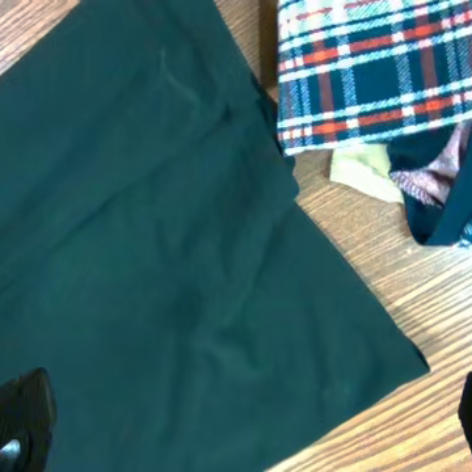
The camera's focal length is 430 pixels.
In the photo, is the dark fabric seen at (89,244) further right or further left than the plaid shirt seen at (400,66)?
left
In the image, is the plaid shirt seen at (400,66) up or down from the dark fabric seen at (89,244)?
up
